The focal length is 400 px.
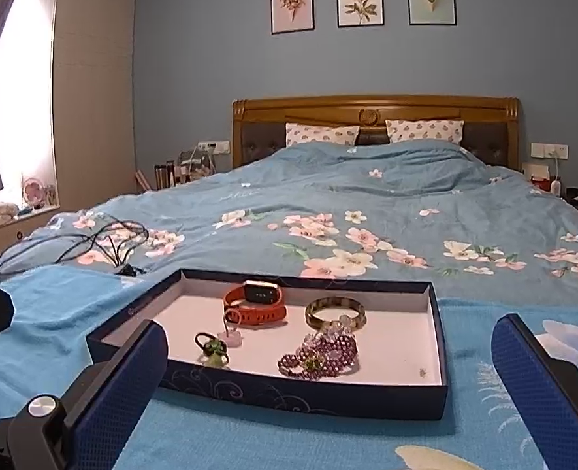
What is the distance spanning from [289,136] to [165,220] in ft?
4.325

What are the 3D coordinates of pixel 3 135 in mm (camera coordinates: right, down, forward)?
(-1911, -611, 2105)

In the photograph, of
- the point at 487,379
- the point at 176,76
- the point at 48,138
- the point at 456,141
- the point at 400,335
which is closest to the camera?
the point at 487,379

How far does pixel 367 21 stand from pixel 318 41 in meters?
0.339

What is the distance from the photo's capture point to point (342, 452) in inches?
9.14

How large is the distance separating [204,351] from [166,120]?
281.7cm

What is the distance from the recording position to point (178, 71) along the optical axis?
272.2 cm

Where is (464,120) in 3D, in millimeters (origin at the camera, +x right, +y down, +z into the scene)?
(1001, -654, 2086)

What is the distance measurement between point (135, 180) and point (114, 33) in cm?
118.1

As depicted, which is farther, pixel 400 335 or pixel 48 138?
pixel 48 138

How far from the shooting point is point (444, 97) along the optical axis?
6.955 feet

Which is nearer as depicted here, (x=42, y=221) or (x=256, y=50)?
(x=42, y=221)

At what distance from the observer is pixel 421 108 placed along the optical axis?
2.168 m

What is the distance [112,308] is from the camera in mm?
439

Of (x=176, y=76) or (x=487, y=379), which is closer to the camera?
(x=487, y=379)

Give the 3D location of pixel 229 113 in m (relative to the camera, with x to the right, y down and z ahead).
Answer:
(-0.422, -0.833, 2.675)

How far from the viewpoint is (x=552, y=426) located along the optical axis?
67 millimetres

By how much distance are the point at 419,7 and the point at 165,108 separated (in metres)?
1.939

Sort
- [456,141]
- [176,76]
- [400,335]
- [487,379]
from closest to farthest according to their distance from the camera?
[487,379] < [400,335] < [456,141] < [176,76]

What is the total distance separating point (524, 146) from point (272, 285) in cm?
226.1

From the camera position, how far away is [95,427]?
0.071m

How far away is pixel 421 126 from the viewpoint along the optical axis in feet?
6.743

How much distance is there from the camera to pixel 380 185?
161.1 cm
